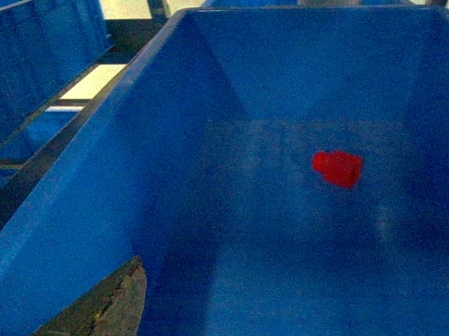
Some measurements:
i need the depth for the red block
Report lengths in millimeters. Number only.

456

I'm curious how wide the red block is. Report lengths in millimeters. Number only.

43

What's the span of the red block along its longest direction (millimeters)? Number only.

65

